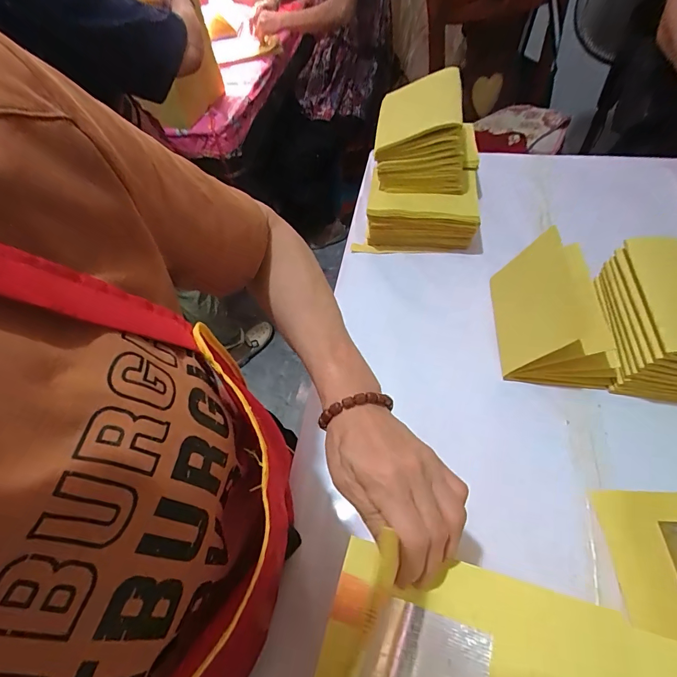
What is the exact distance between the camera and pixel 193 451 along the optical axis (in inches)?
6.75

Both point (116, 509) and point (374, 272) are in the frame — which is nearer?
point (116, 509)

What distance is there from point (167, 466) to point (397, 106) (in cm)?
69.4

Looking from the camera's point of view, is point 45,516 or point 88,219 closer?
point 45,516

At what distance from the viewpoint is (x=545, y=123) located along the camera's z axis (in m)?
1.194

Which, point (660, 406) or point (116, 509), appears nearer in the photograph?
point (116, 509)

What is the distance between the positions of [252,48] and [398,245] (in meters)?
1.302

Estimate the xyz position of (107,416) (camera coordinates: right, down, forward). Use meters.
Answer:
(-0.093, 0.031, 0.151)

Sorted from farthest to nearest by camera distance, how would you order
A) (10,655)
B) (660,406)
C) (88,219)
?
(660,406), (88,219), (10,655)

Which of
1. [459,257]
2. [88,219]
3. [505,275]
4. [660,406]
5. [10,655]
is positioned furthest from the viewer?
[459,257]

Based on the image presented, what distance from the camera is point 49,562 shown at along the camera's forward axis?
12.9 centimetres

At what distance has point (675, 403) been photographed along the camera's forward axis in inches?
17.19

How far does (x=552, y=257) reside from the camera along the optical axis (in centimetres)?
48.5

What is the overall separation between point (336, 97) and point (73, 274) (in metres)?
1.564

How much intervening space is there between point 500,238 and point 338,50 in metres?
1.022

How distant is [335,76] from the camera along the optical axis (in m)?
1.412

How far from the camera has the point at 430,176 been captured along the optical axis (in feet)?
1.817

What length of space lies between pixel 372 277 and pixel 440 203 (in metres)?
0.156

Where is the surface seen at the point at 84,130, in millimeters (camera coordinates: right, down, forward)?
(-116, -95, 171)

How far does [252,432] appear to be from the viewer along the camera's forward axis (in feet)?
0.682

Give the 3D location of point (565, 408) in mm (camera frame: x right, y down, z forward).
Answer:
(263, 81, 436)

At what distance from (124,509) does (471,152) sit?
64.1cm

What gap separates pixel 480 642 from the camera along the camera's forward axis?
23.0cm
